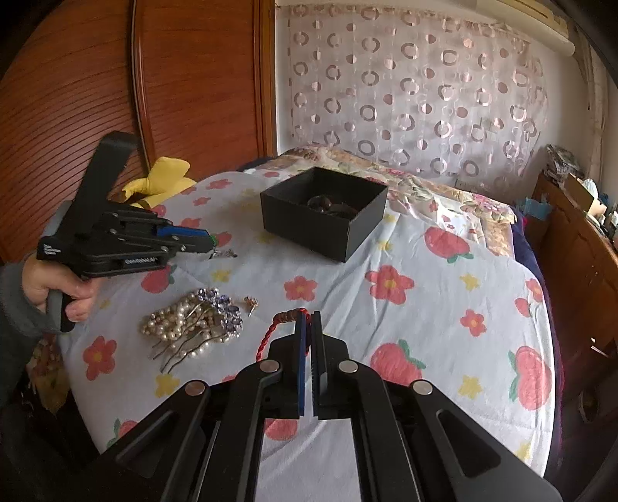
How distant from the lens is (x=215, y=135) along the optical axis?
959 mm

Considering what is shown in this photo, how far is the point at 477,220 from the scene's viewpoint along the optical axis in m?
0.882

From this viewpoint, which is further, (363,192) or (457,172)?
(457,172)

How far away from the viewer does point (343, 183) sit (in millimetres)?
347

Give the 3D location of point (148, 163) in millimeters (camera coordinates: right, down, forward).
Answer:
(-608, -368, 701)

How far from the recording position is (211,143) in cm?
95.8

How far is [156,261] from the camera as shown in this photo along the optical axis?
168mm

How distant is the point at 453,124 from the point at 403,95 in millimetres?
455

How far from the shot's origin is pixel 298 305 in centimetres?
22.9

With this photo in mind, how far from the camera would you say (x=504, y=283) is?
0.803ft

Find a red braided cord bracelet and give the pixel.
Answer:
(284, 328)

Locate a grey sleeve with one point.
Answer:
(16, 305)

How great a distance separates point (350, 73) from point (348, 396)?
2176mm

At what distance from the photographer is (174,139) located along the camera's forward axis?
770mm

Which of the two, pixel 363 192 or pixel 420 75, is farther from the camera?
pixel 420 75

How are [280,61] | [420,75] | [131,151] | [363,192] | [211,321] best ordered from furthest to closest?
[280,61]
[420,75]
[363,192]
[211,321]
[131,151]

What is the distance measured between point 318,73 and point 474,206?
167.8 cm

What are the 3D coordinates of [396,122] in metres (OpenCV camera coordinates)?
(0.727, -1.134, 1.621)

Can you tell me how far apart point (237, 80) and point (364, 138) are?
127.5cm
